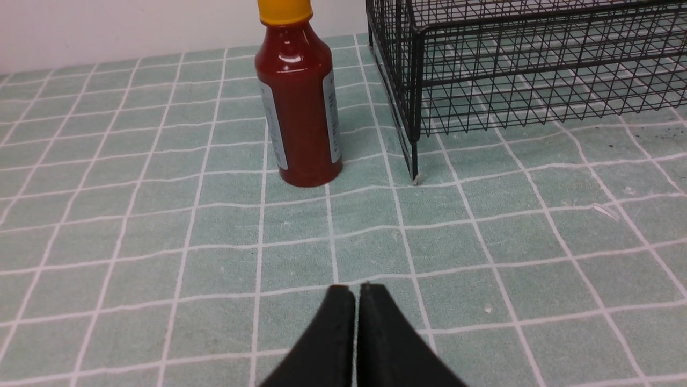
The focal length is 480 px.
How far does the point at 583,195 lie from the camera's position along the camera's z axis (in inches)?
13.17

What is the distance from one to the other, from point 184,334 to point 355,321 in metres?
0.204

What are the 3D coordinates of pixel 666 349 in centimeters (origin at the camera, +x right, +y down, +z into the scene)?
(16.4, 7.6, 24.8)

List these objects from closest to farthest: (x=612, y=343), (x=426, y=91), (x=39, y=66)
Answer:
(x=612, y=343), (x=426, y=91), (x=39, y=66)

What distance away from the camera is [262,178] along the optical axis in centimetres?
37.5

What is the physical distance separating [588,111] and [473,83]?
0.102 m

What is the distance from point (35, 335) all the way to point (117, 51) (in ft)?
1.218

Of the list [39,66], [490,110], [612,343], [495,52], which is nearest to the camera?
[612,343]

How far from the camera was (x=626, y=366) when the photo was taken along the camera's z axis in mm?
243

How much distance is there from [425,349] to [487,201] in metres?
0.268

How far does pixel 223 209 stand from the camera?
35.2cm

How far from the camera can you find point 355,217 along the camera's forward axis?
33.6 cm

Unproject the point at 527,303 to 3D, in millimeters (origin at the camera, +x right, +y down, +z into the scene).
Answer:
(103, 59, 274)

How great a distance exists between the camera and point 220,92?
0.481m

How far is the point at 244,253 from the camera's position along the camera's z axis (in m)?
0.317

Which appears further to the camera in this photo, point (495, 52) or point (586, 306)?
point (495, 52)

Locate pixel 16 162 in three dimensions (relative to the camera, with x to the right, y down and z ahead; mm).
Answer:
(-280, -32, 414)

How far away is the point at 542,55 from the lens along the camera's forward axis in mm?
490

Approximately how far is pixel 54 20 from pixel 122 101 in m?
0.137

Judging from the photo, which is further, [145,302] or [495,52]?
[495,52]

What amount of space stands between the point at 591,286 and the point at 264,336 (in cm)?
18.8

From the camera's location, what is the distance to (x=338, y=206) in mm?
345
